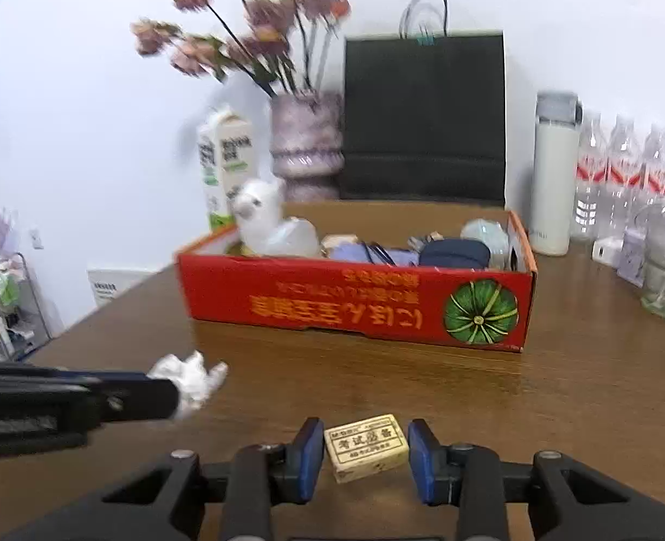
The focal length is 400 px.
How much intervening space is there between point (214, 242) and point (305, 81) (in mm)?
324

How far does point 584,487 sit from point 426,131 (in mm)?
563

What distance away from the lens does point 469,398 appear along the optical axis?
0.251 meters

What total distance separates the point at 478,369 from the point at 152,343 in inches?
11.64

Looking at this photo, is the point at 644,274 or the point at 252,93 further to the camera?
the point at 252,93

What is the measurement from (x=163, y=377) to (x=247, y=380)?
0.126 m

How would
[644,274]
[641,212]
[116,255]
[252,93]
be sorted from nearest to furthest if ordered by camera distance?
[644,274] → [641,212] → [252,93] → [116,255]

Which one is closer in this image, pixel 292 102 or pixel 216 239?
pixel 216 239

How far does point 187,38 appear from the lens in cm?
53.2

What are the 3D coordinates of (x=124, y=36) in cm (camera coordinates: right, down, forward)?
(-54.6, -62.9, 82.1)

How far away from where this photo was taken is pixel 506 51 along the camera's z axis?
556 millimetres

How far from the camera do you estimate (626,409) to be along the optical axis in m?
0.214

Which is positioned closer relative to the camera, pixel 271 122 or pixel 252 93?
pixel 271 122

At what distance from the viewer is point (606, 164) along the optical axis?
20.33 inches

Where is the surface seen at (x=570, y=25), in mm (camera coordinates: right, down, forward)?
(371, -426, 492)

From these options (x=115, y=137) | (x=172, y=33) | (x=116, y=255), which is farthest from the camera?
(x=116, y=255)

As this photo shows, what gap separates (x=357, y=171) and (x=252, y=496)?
594 millimetres

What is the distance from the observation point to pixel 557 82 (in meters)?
0.539

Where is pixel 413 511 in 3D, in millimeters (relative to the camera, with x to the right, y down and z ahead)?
(39, 118, 171)

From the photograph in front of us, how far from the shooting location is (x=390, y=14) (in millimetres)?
603

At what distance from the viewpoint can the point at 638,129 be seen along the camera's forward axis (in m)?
0.497

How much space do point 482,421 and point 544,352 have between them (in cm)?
10.5

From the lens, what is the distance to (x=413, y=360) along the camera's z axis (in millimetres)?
299
